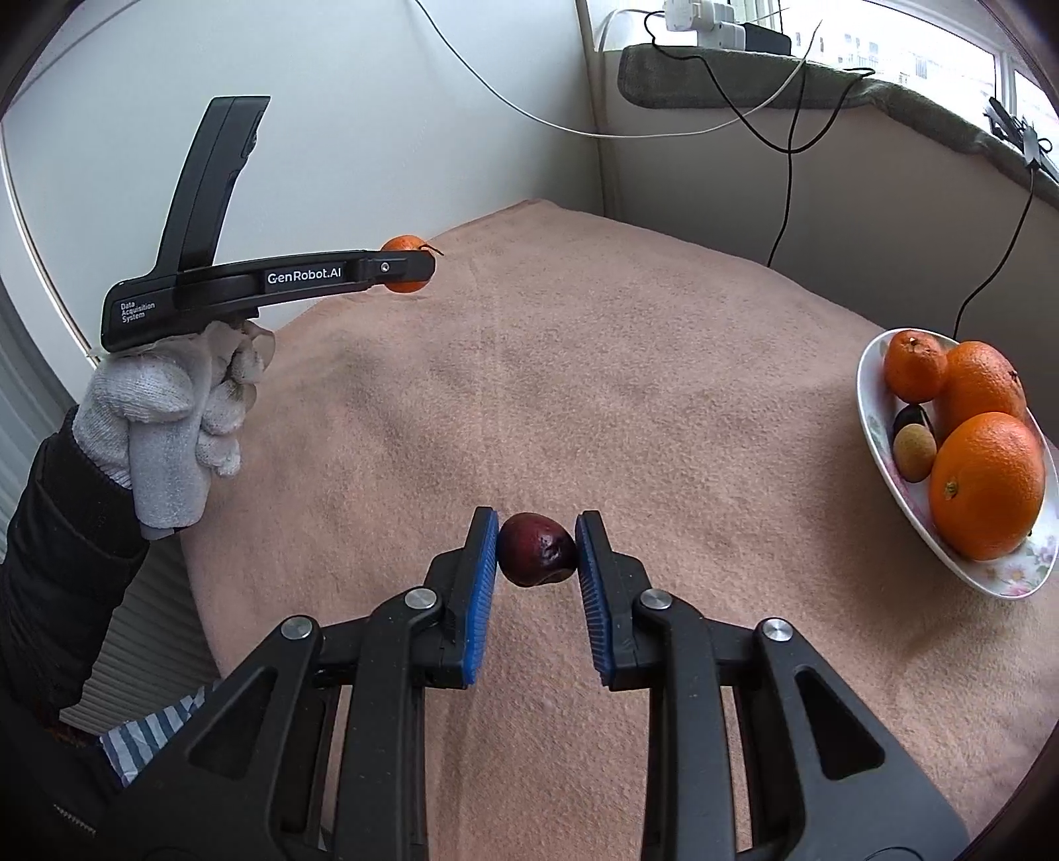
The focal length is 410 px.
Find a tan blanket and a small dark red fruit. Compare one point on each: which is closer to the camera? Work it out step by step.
Tan blanket: pixel (629, 371), depth: about 22.7 cm
Small dark red fruit: pixel (535, 549), depth: about 10.9 cm
Depths: 10.9 < 22.7
Closer to the camera: small dark red fruit
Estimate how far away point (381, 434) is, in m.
0.222
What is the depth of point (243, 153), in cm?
11.0
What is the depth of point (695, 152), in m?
0.372
